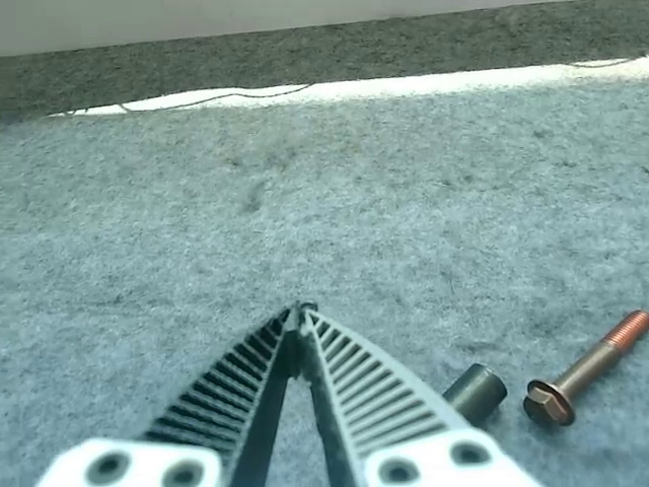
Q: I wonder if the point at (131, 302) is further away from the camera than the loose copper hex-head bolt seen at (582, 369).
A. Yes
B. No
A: A. Yes
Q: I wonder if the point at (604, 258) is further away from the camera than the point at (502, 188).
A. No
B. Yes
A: A. No
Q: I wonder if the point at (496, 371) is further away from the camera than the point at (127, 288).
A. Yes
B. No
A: B. No
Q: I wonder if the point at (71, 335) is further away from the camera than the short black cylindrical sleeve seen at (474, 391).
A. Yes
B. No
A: A. Yes
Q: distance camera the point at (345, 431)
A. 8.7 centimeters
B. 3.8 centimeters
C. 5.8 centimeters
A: A. 8.7 centimeters
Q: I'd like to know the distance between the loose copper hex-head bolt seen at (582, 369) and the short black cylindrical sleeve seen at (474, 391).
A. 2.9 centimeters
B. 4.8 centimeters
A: B. 4.8 centimeters
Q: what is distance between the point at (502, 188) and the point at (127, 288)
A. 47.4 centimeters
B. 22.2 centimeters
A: B. 22.2 centimeters
